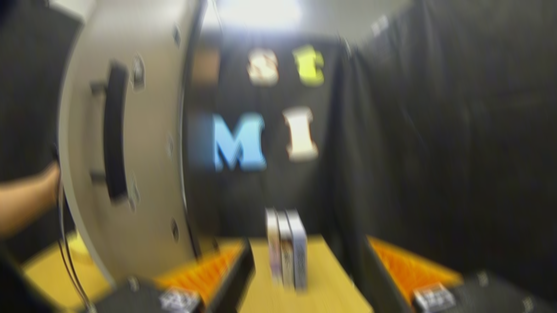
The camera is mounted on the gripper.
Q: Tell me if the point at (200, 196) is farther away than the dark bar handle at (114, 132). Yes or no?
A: yes
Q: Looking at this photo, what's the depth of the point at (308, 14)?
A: about 247.0 cm
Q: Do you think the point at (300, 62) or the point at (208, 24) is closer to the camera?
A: the point at (208, 24)
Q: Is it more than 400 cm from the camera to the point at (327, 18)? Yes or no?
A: no
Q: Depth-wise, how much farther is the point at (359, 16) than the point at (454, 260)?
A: about 185.6 cm
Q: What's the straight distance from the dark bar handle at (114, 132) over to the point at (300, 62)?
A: about 130.3 cm
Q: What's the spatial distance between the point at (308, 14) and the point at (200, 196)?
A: about 303.3 cm
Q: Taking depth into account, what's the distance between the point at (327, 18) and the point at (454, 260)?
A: about 328.5 cm
